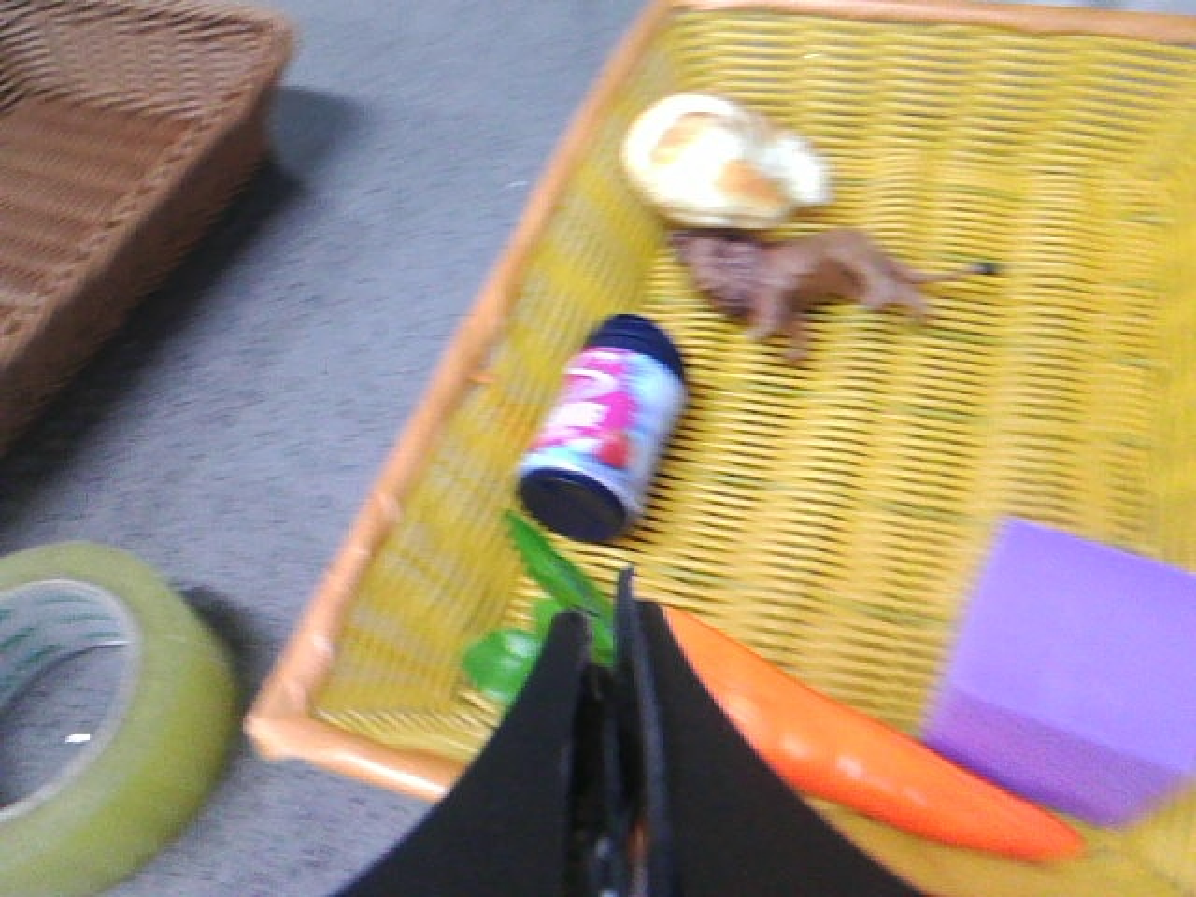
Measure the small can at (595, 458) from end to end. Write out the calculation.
Physical size ~ 8.7 cm
Endpoints: (560, 531), (658, 328)
Apparent size = sqrt((658 - 560)**2 + (531 - 328)**2) = 225 px
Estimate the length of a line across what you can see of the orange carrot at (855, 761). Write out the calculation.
Physical size ~ 2.7 cm
Endpoints: (834, 801), (878, 721)
Apparent size = sqrt((878 - 834)**2 + (801 - 721)**2) = 91 px
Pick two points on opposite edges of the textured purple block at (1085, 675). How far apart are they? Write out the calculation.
Physical size ~ 7.5 cm
Endpoints: (1042, 800), (1129, 553)
Apparent size = sqrt((1129 - 1042)**2 + (800 - 553)**2) = 262 px
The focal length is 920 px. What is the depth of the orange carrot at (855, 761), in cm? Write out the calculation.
Distance = focal length * physical size / apparent size = 920 * 2.7 / 91 = 27.3 cm
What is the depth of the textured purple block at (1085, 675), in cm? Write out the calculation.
Distance = focal length * physical size / apparent size = 920 * 7.5 / 262 = 26.3 cm
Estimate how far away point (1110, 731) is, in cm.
23.7
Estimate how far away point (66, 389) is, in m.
0.43
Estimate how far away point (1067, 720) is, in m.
0.24
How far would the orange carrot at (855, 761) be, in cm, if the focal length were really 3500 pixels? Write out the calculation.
Distance = focal length * physical size / apparent size = 3500 * 2.7 / 91 = 103.8 cm
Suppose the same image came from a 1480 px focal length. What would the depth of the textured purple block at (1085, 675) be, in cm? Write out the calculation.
Distance = focal length * physical size / apparent size = 1480 * 7.5 / 262 = 42.4 cm
